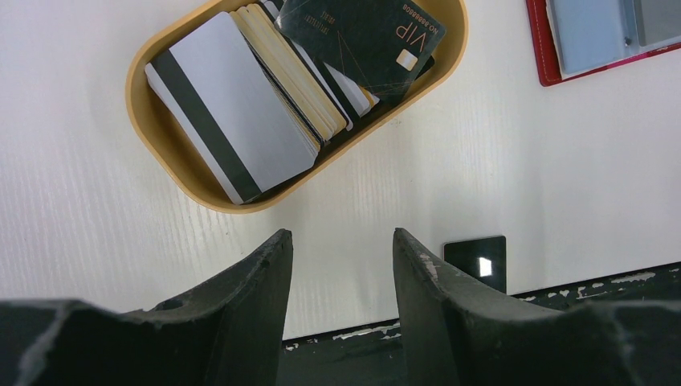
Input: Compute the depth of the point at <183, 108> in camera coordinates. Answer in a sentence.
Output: The estimated depth of the point at <183, 108> from the camera is 180 millimetres.
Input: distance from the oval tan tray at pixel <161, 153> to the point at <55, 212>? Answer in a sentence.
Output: From the oval tan tray at pixel <161, 153> to the point at <55, 212> it is 89 millimetres.
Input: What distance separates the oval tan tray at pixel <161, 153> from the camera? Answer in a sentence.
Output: The oval tan tray at pixel <161, 153> has a depth from the camera of 175 millimetres.
